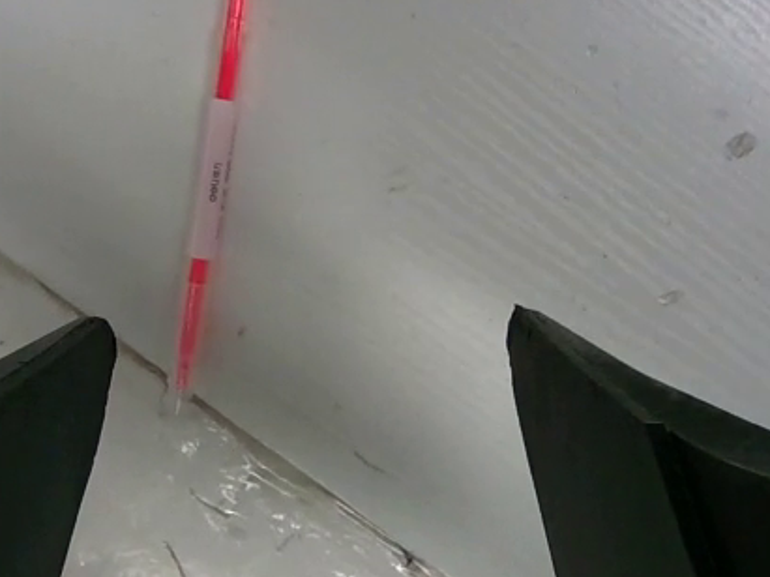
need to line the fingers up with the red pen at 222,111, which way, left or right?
That's left.
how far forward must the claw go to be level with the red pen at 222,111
Something like 88 millimeters.
